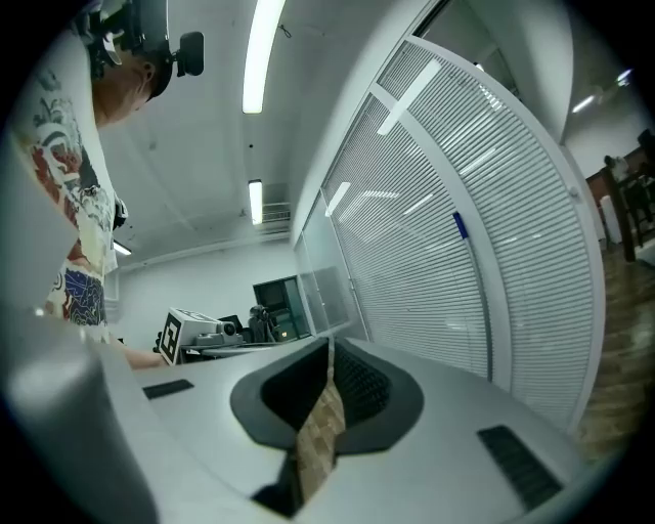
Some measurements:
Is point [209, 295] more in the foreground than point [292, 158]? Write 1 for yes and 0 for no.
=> 0
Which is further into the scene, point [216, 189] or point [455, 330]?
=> I'd go with point [216, 189].
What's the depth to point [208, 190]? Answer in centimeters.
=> 260 centimeters or so.
